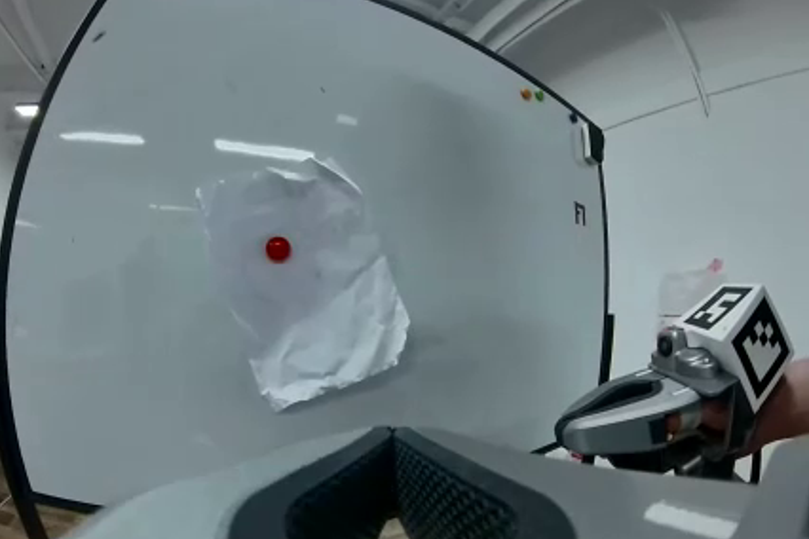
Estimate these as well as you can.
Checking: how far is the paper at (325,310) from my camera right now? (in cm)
36.1 centimetres

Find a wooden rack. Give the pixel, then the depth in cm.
Not in view

